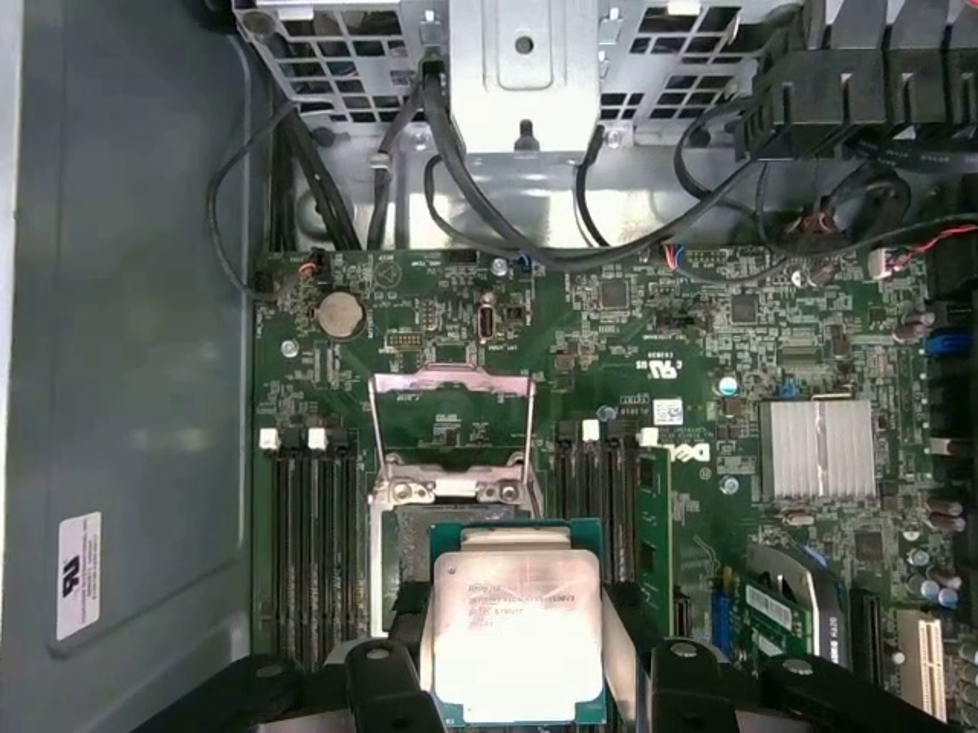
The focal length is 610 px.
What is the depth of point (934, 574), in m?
0.262
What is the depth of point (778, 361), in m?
0.270
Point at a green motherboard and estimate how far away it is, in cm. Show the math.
Pixel: (639, 355)
Endpoints: (255, 463), (926, 429)
Apparent size = sqrt((926 - 255)^2 + (463 - 429)^2) = 672 px
Actual size: about 29.8 cm
Depth = focal length * actual size / apparent size = 610 * 29.8 / 672 = 27.1 cm
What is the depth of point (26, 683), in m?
0.140
